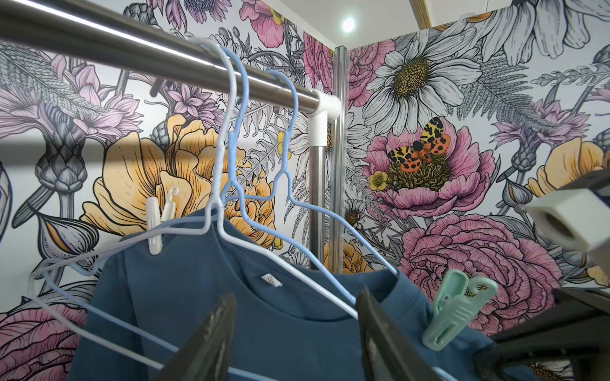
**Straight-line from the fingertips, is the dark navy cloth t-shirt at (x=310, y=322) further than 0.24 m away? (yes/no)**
no

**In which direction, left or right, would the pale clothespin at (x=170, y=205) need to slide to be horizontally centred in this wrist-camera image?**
right

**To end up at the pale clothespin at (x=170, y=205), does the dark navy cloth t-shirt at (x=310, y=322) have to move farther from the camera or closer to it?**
farther

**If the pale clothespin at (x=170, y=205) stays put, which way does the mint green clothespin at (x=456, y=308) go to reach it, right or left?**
left

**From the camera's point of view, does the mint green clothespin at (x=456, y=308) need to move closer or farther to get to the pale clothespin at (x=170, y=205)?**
farther

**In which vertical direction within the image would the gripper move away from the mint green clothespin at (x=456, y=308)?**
up

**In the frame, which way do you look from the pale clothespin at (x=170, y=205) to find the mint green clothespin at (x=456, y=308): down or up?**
down

